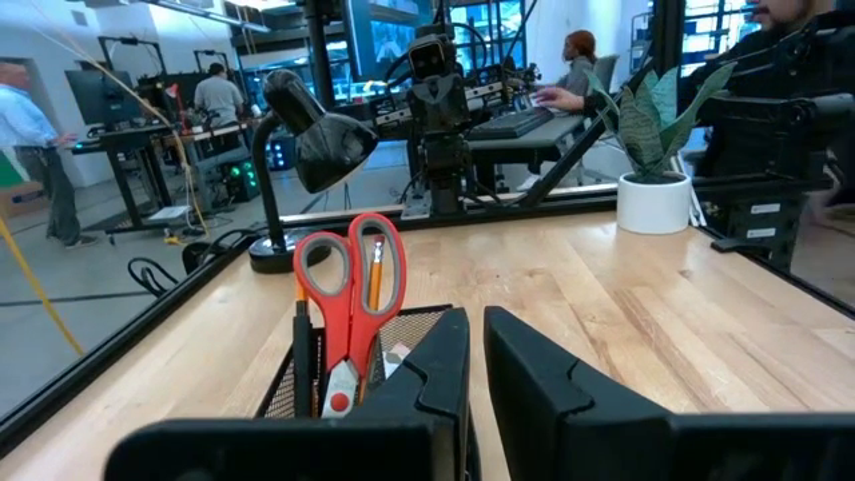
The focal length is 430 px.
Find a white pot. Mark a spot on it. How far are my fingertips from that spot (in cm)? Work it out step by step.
Where the fingertips would meet: pixel (471, 320), depth ≈ 11.0 cm
White pot: pixel (655, 205), depth ≈ 61.1 cm
Forward = object depth − fingertip depth = 61.1 − 11.0 = 50.1 cm
Right of the fingertips ≈ 30.8 cm
Down from the fingertips ≈ -7.6 cm
Straight-line distance = √(forward² + right² + down²) = √(50.1² + 30.8² + (-7.6)²) = 59.3 cm
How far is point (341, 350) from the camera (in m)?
0.256
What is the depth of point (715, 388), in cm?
33.0
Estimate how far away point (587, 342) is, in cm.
40.3
